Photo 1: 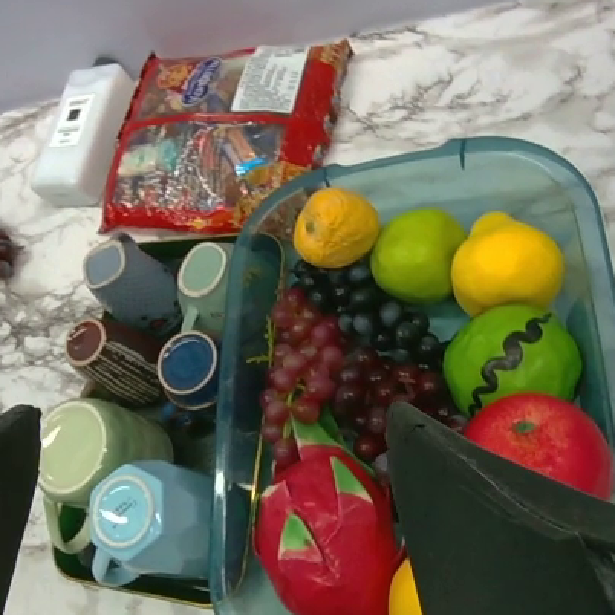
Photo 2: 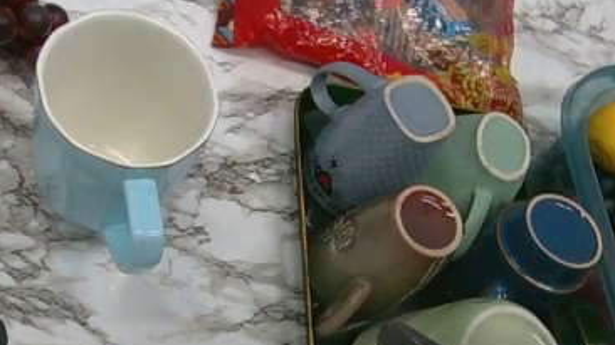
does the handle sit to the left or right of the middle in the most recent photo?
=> left
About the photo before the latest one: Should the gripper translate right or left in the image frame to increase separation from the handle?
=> right
